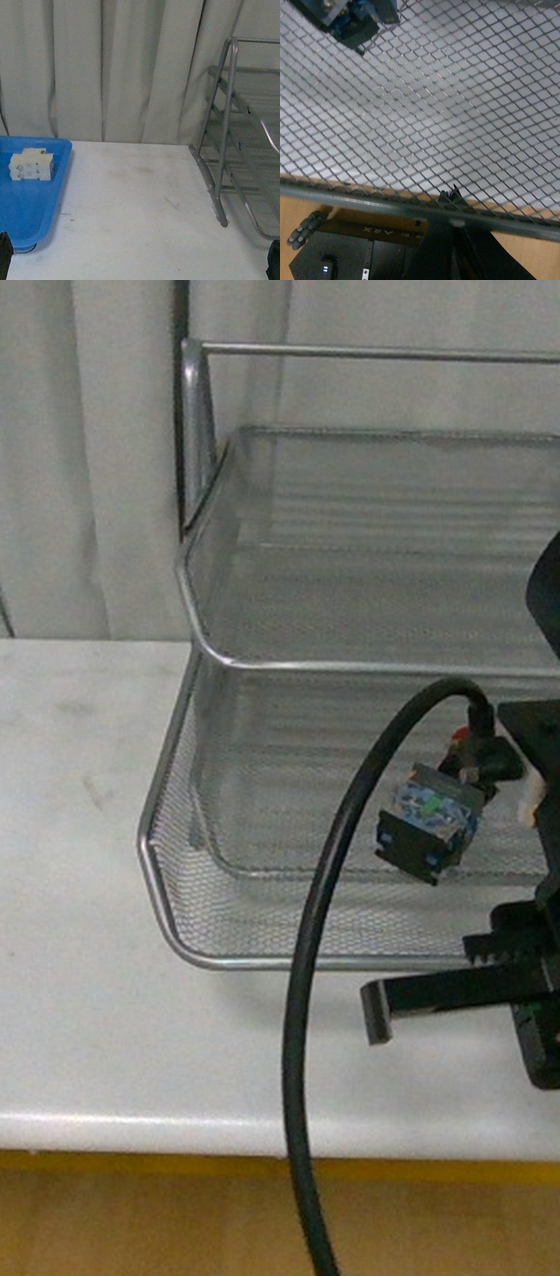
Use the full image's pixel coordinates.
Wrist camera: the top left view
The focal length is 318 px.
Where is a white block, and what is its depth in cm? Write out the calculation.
Location: (32, 166)
Opposite edges: (9, 163), (52, 164)
Apparent span = sqrt((52 - 9)**2 + (164 - 163)**2) = 43 px
Real span ~ 7.9 cm
Distance from the camera = focal length * real span / apparent span = 318 * 7.9 / 43 = 58.4 cm
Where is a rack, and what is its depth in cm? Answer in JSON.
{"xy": [225, 135], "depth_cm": 49.0}
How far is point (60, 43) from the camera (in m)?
0.601
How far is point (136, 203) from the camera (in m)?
0.549
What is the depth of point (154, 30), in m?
0.595
